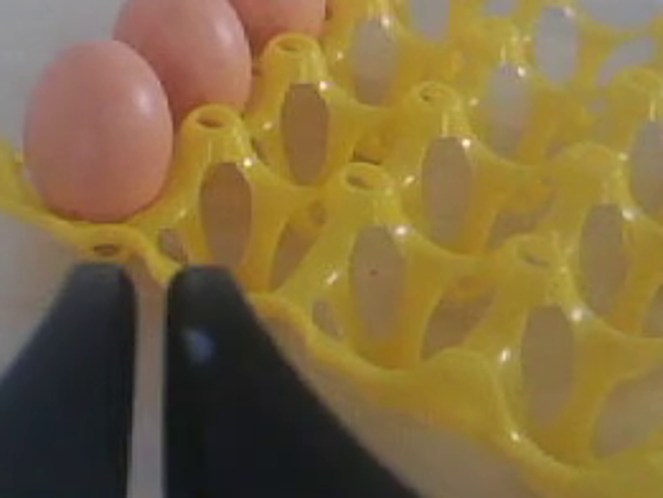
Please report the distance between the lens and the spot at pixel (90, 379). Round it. 10 cm
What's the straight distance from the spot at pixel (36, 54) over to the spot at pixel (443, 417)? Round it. 18 cm
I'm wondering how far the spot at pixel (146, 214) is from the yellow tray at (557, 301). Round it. 10 cm
